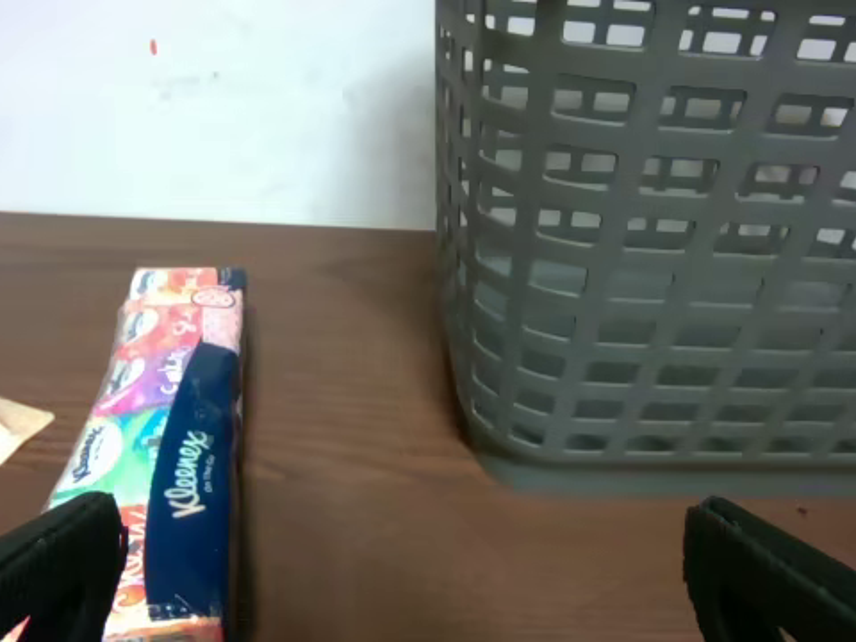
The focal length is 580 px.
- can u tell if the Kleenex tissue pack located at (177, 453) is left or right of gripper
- The answer is left.
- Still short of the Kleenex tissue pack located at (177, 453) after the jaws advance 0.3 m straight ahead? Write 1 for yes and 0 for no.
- 0
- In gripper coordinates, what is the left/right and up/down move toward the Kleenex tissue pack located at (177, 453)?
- It's 0.098 m left and 0.090 m down.
